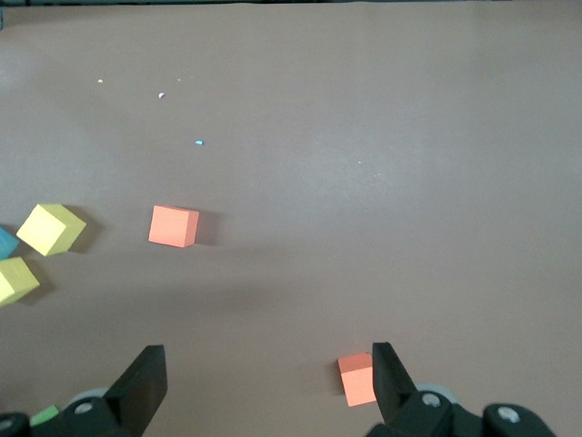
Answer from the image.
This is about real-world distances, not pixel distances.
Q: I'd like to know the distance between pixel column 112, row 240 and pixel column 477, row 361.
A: around 711 millimetres
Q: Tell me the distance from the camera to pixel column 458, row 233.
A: around 634 millimetres
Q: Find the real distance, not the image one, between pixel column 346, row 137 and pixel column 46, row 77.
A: around 545 millimetres
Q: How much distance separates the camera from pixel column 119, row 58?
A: around 619 millimetres
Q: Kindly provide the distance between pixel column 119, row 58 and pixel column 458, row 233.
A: around 683 millimetres
